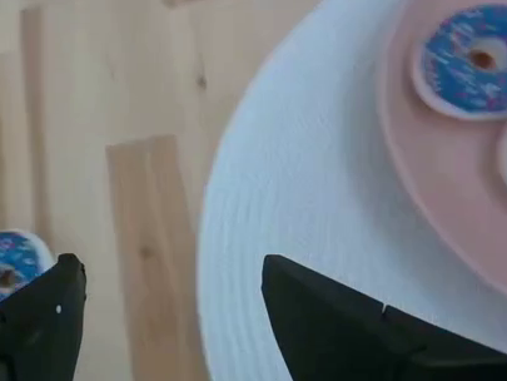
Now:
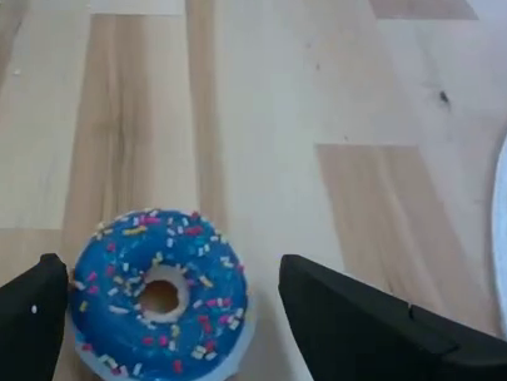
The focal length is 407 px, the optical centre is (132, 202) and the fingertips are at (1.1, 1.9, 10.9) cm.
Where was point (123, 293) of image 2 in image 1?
out of view
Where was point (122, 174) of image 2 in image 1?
out of view
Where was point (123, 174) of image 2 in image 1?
out of view
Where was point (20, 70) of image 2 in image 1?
out of view
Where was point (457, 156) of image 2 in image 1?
[201, 134]
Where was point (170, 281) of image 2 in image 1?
[12, 270]
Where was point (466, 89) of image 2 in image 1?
[221, 67]
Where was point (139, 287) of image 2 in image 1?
out of view
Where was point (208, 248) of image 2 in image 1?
[21, 255]
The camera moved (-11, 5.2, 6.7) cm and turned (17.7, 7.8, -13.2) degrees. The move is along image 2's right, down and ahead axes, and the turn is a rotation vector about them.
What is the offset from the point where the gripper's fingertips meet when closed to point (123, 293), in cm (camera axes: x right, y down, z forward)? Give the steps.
Same point in image 1: out of view, so can't triangulate
Depth ≈ 10.0 cm
Right of the camera = (x − centre x) × depth / focal length = (123 − 132) × 10.0 / 407 = -0.2 cm
Down from the camera = (y − centre y) × depth / focal length = (293 − 202) × 10.0 / 407 = 2.2 cm
Offset = (right, down, depth) − fingertips = (-0.2, 2.2, 10.0) − (1.1, 1.9, 10.9) = (-1.3, 0.3, -0.9) cm
Would the fingertips close on that exact spot? yes
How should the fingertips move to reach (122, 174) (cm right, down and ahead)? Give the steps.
Same point in image 1: out of view, so can't triangulate
Depth ≈ 13.9 cm
Right of the camera = (x − centre x) × depth / focal length = (122 − 132) × 13.9 / 407 = -0.3 cm
Down from the camera = (y − centre y) × depth / focal length = (174 − 202) × 13.9 / 407 = -1.0 cm
Offset = (right, down, depth) − fingertips = (-0.3, -1.0, 13.9) − (1.1, 1.9, 10.9) = (-1.4, -2.9, 3.0) cm
Would the fingertips close on that exact spot? no
